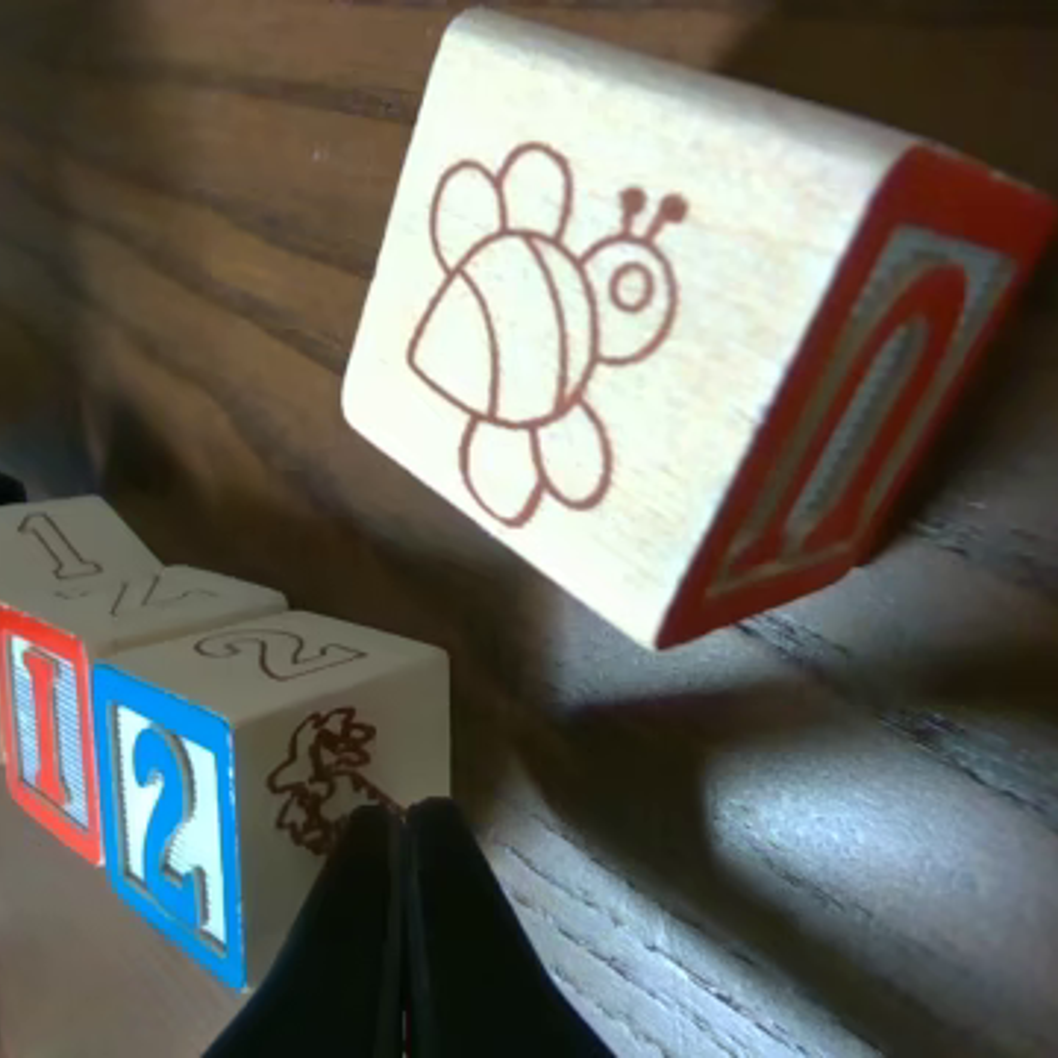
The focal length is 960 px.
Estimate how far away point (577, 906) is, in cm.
9.7
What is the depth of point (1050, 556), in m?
0.063
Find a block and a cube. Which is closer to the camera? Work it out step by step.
Block: at (703, 274), depth ≈ 4.7 cm
Cube: at (51, 548), depth ≈ 14.5 cm
Comparison: 4.7 < 14.5
Closer: block
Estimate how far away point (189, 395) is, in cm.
13.9
